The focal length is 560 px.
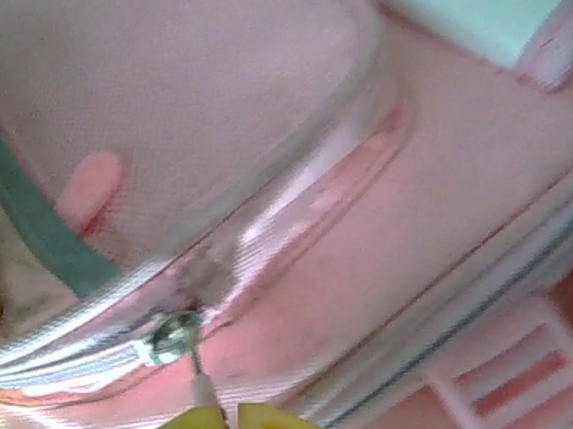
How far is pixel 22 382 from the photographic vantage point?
111 millimetres

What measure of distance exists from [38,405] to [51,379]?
0.02m

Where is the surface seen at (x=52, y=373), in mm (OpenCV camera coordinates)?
(-48, 33, 110)

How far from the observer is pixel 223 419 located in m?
0.08

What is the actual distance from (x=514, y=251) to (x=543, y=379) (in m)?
0.03

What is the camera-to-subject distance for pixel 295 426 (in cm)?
8.1

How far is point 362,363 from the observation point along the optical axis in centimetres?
12.5

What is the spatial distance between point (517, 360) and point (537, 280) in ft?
0.06

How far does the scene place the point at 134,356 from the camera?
0.375 ft

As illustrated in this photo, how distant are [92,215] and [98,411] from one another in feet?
0.15

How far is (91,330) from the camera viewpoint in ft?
0.34

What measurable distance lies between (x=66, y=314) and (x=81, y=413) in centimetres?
3.3

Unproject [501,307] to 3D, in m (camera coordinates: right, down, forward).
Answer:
(0.048, 0.021, 0.131)

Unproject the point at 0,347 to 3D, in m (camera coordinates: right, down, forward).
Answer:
(-0.056, 0.026, 0.104)

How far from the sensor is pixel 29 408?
12.3 centimetres

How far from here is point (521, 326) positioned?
5.17 inches

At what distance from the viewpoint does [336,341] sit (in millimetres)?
125
